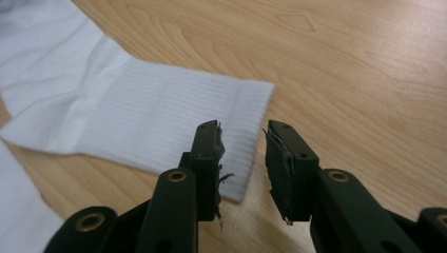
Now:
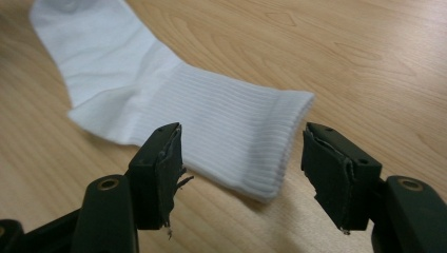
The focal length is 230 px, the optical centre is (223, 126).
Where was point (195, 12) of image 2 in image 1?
[191, 15]
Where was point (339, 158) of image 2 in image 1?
on the gripper
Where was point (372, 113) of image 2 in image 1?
[425, 145]
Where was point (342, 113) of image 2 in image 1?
[386, 146]
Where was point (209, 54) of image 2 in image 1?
[211, 69]
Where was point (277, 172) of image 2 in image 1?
moved
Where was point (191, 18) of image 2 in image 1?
[186, 23]
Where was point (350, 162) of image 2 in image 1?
on the gripper
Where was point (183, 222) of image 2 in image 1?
out of view
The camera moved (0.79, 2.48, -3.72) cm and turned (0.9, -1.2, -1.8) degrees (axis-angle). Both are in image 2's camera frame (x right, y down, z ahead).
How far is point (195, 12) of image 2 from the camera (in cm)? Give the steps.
In image 1: (191, 15)
Lens distortion: small
Corrected for the turn = (191, 15) rotated by (-0.9, 1.2, 1.8) degrees = (200, 19)
Shift in y = 19 - 12 = 7 px, too small to triangulate
Estimated depth ≈ 22.2 cm
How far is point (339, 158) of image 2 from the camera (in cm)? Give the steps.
In image 1: it moves with the camera, so can't triangulate
Estimated depth ≈ 7.5 cm
